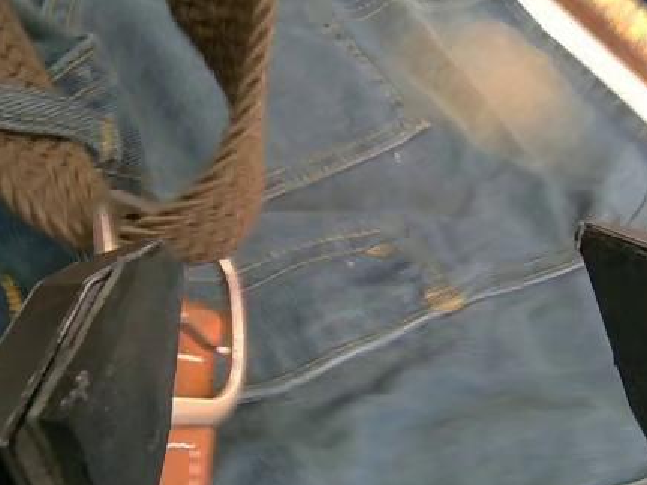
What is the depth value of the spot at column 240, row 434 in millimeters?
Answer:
approximately 162 mm
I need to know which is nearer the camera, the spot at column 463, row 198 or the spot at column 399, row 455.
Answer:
the spot at column 399, row 455
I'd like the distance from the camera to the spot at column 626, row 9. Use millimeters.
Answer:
approximately 516 mm
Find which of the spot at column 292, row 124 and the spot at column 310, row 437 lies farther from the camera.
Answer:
the spot at column 292, row 124
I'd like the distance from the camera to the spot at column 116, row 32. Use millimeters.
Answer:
approximately 238 mm
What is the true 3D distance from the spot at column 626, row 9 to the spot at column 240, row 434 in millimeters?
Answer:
approximately 527 mm
